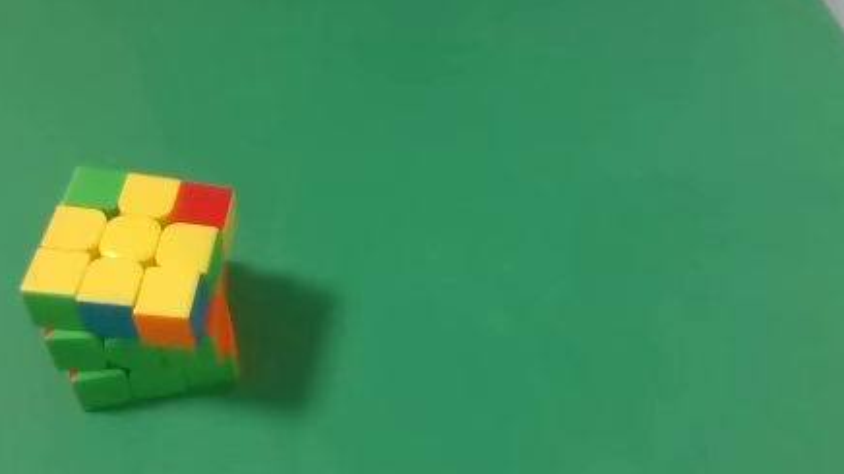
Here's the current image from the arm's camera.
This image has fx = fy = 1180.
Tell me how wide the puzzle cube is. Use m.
~0.064 metres
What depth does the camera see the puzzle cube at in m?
~0.375 metres
